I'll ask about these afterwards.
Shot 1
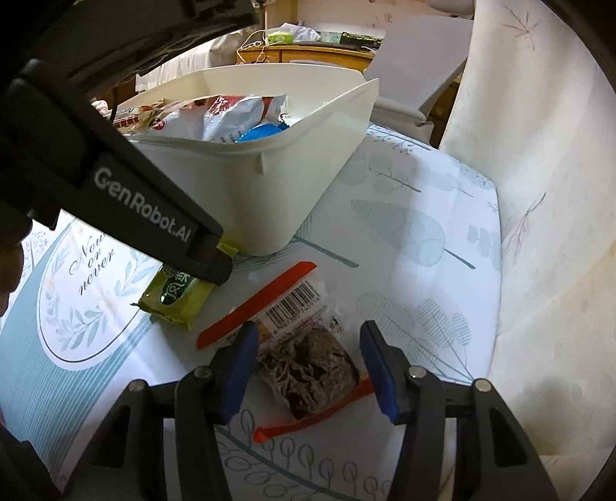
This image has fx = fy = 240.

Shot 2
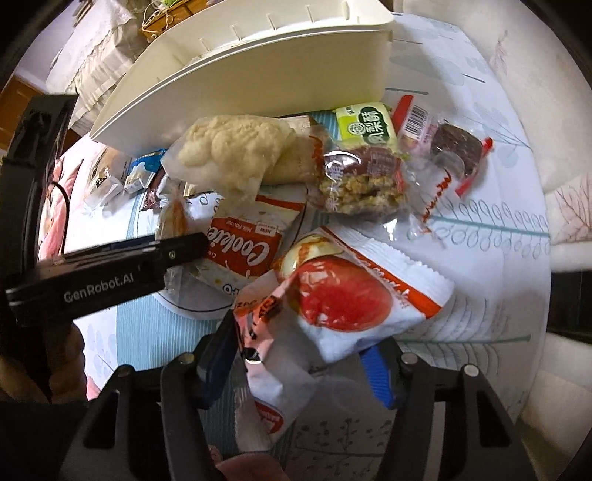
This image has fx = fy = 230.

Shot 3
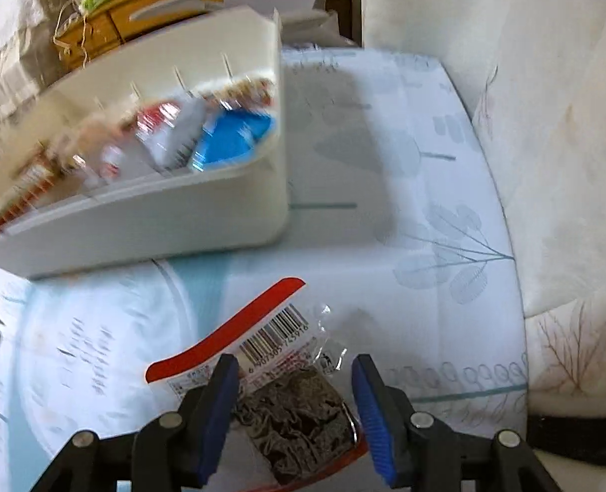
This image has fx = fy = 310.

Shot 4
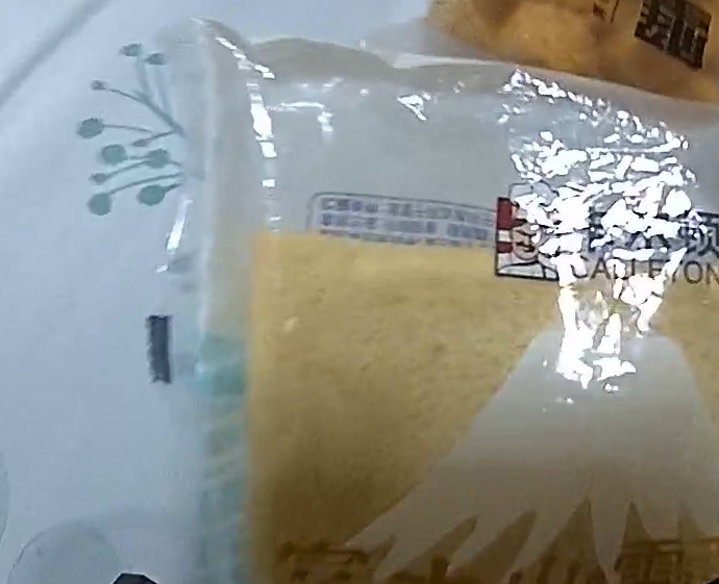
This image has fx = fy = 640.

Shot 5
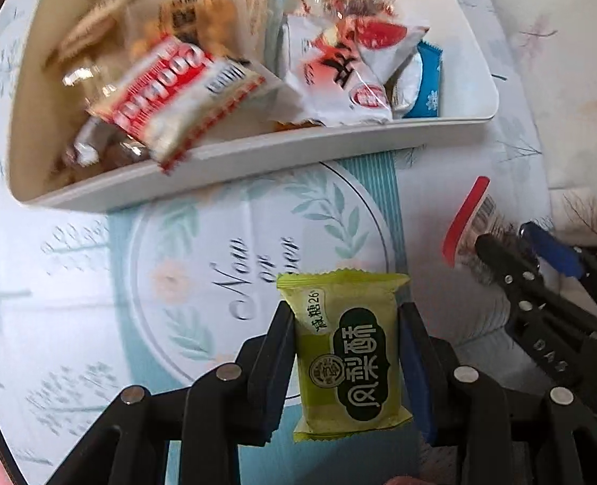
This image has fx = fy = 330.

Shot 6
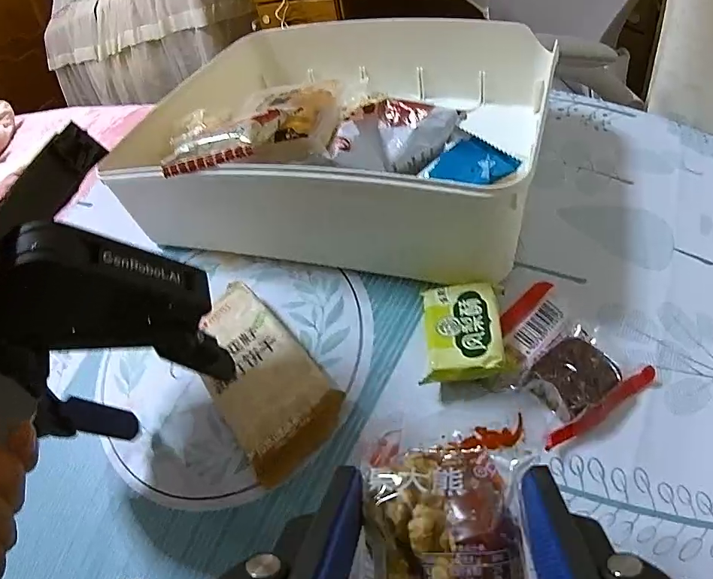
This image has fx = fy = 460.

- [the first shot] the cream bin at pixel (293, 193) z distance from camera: 124 millimeters.
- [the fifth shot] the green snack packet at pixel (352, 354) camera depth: 108 millimeters.
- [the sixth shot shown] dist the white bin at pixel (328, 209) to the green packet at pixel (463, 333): 99 millimeters.
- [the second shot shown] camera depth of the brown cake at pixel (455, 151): 122 millimeters.
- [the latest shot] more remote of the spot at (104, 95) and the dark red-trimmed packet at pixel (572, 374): The spot at (104, 95).
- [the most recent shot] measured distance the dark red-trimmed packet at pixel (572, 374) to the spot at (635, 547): 92 millimeters.
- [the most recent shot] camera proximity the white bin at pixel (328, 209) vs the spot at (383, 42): The white bin at pixel (328, 209).
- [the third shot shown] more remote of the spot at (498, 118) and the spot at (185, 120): The spot at (498, 118).
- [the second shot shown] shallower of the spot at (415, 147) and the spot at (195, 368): The spot at (195, 368).
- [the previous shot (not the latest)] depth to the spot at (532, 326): 124 millimeters.
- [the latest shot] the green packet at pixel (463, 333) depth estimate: 233 millimeters.
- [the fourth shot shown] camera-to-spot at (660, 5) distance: 118 millimeters.
